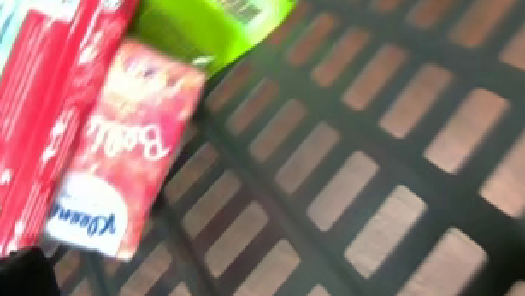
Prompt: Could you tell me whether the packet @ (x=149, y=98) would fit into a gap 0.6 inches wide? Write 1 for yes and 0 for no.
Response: 0

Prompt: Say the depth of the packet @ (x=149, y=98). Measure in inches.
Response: approximately 7.5 inches

